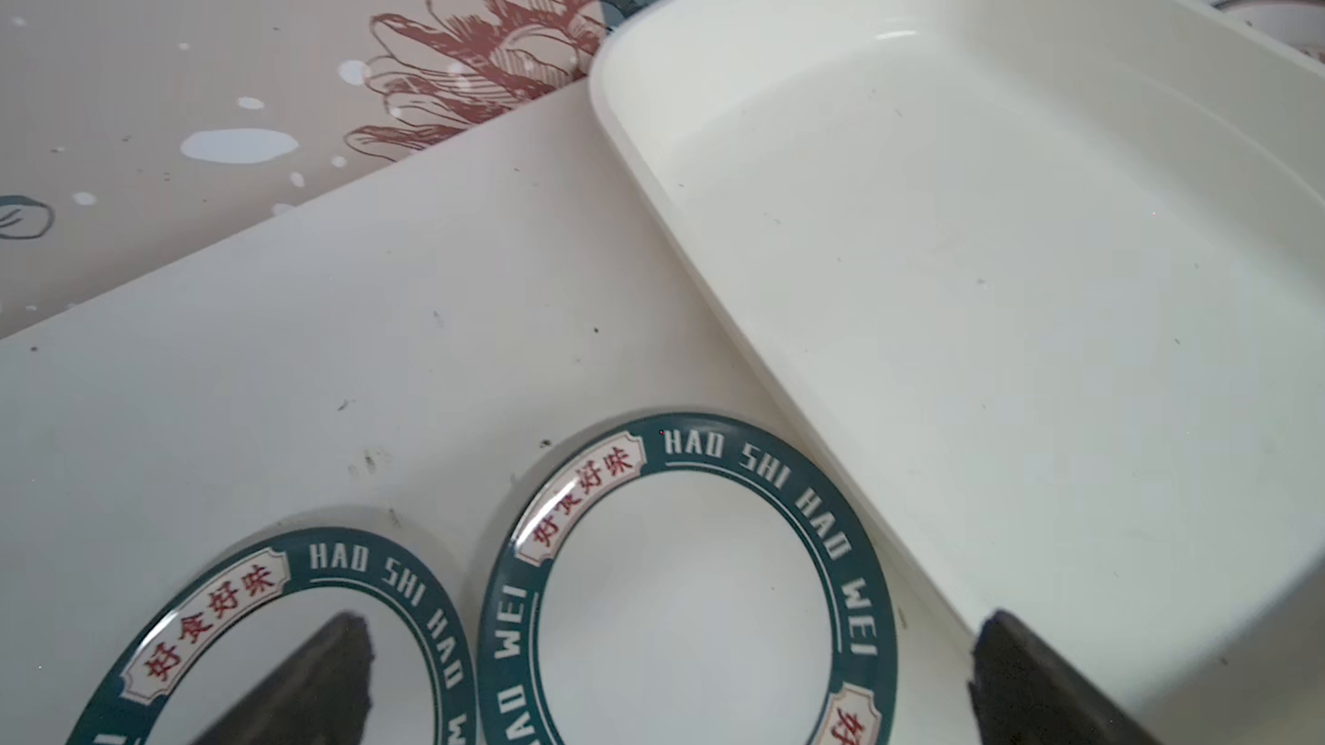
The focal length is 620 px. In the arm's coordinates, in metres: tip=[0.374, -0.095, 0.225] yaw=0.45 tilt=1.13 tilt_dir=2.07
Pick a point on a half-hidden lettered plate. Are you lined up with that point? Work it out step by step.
Half-hidden lettered plate: pixel (686, 650)
Spot straight below the gripper: (713, 742)
Offset right in the picture ≈ -0.010 m
Offset up in the picture ≈ 0.032 m
Picture right, in the arm's axes = (cos(yaw), sin(yaw)) = (cos(0.45), sin(0.45)) = (0.900, 0.435)
Picture up, in the arm's axes = (-sin(yaw), cos(yaw)) = (-0.435, 0.900)
Move = offset right * picture right + offset up * picture up = -0.010 * (0.900, 0.435) + 0.032 * (-0.435, 0.900) = (-0.023, 0.024) m
Goal = tip + move = (0.374, -0.095) + (-0.023, 0.024) = (0.351, -0.071) m
Distance to move = sqrt((-0.023)^2 + 0.024^2) = 0.033 m
Lined up (within 0.02 m)? 0.033 >= 0.02, so no
